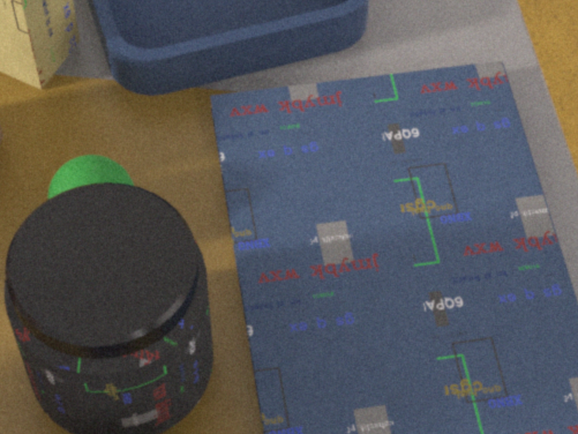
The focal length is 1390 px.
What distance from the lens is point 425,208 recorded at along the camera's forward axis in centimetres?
68.8

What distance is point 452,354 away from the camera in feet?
2.112

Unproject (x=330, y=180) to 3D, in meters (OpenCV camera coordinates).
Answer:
(0.021, -0.018, 0.697)

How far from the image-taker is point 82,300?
0.562 metres

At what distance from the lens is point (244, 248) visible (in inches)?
26.55

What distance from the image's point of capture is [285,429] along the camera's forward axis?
2.043 feet

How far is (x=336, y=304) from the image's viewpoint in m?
0.658

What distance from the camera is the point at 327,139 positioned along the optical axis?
71.1cm

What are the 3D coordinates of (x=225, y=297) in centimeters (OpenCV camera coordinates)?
(-3.1, 3.9, 67.4)

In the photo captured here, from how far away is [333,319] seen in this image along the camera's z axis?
65.4 cm

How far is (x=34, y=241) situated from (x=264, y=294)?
0.422 ft

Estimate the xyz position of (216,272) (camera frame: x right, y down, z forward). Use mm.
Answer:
(-36, 27, 681)

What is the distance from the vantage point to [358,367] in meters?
0.640
